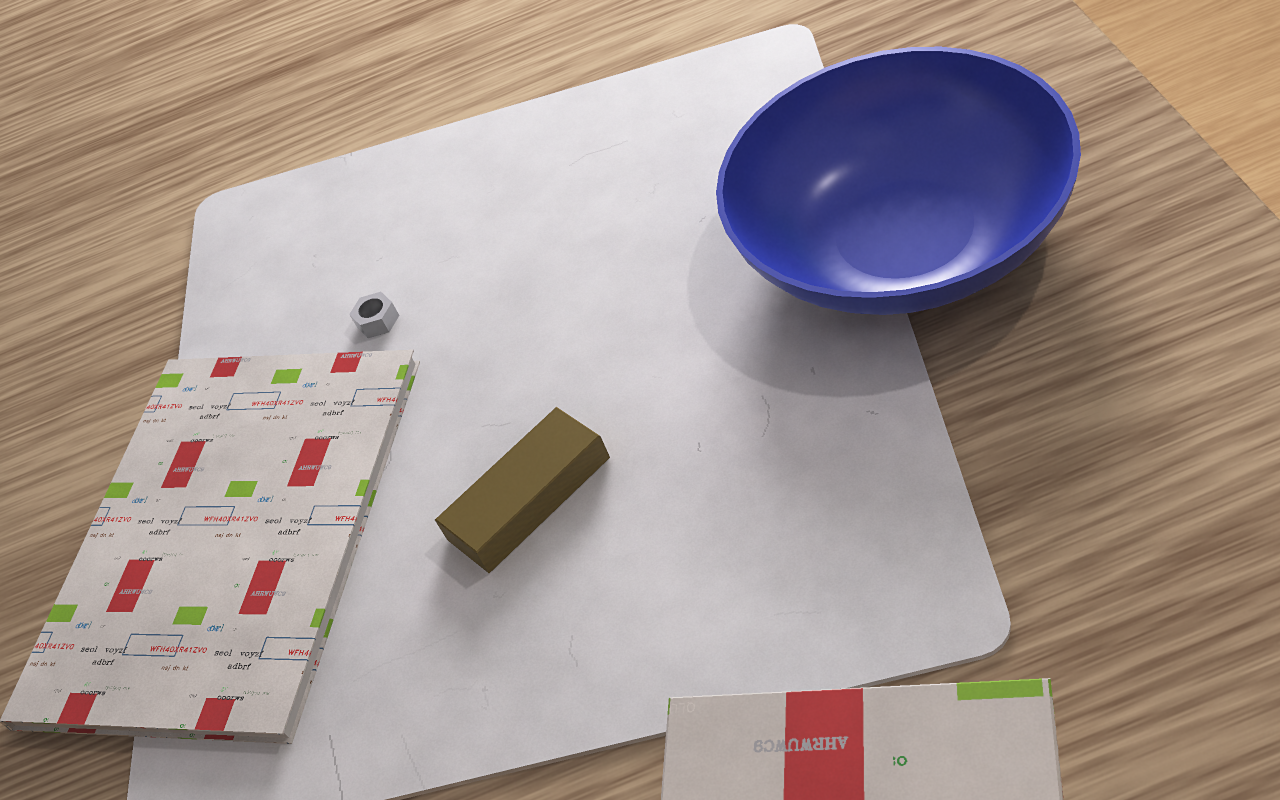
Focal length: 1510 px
Input: What's the distance from my viewpoint to the nut seen at (x=372, y=308)?
(a) 53.1 in (b) 16.2 in (c) 29.3 in
Output: c
Input: Answer this for the image: the block seen at (x=522, y=489) closer to the camera than the spot at pixel (x=972, y=690)?
(a) Yes (b) No
Output: b
Input: How far back from the spot at pixel (x=795, y=741) is the book seen at (x=219, y=551) along the optical axis?
(a) 8.1 in (b) 11.6 in
Output: a
